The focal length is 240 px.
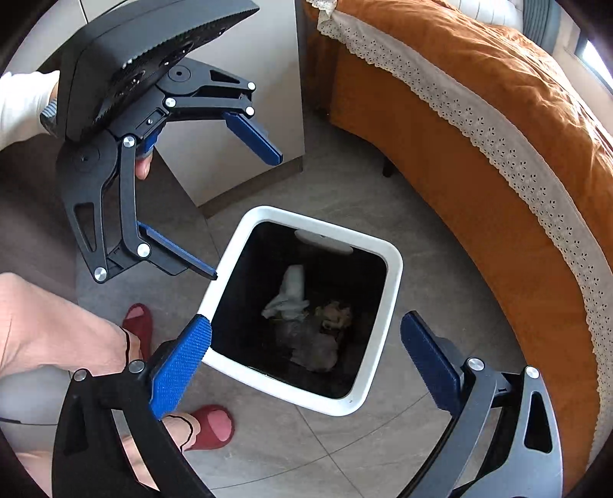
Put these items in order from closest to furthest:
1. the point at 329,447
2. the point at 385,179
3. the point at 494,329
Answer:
the point at 329,447 < the point at 494,329 < the point at 385,179

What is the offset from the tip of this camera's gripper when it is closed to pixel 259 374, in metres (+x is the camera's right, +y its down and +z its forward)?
(-0.050, 0.093, 0.092)

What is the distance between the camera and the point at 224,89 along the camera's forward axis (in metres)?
0.136

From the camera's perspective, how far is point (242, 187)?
61.3 cm

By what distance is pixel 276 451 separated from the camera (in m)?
0.395

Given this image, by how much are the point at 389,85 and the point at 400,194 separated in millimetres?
350

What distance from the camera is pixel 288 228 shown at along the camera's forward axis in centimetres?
30.0

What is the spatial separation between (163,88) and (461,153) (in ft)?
1.413

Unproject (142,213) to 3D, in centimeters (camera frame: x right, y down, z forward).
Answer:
(-56.8, -13.3, 66.7)

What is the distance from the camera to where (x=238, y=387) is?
0.463 meters

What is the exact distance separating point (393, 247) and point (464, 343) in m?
0.440

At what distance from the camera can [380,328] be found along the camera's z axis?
232 mm

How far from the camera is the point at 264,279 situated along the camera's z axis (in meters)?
0.413

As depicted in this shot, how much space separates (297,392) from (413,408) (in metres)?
0.407

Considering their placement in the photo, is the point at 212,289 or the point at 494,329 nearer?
the point at 212,289

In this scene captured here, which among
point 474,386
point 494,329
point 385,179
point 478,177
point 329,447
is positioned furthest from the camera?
point 385,179

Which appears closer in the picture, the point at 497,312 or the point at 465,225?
the point at 465,225

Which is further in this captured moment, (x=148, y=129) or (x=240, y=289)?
(x=240, y=289)

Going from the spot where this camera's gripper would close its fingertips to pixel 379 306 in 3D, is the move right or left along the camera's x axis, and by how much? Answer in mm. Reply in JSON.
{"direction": "right", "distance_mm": 80}

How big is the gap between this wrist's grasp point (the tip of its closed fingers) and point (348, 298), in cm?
36.1

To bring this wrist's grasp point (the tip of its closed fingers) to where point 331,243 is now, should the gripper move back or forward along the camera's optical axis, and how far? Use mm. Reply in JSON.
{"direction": "forward", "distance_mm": 165}

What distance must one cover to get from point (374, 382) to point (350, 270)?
305mm

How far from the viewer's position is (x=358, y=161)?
709mm

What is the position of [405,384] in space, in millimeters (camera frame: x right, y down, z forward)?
(234, 310, 450)

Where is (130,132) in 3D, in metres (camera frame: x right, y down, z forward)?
(-0.096, -0.065, 0.090)

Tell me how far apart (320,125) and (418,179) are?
479 mm

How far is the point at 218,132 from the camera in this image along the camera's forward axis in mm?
419
